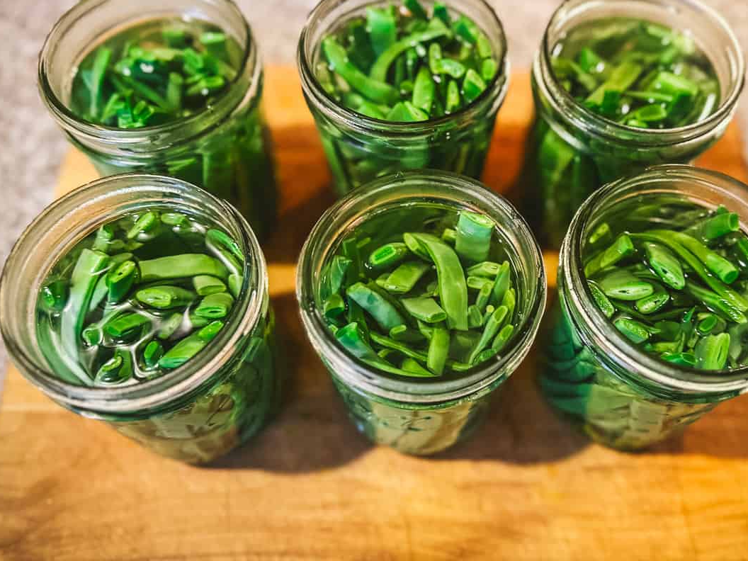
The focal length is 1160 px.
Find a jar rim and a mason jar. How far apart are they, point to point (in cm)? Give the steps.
Jar rim: at (66, 224), depth ~ 38.4 cm
Mason jar: at (184, 391), depth ~ 35.1 cm
Difference across the image ~ 6.8 cm
Depth difference = 38.4 - 35.1 = 3.3 cm
Straight-line distance = sqrt(difference across the image**2 + depth difference**2) = sqrt(6.8**2 + 3.3**2) = 7.6 cm
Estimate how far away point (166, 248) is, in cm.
38.6
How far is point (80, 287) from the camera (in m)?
0.37
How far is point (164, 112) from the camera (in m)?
0.40
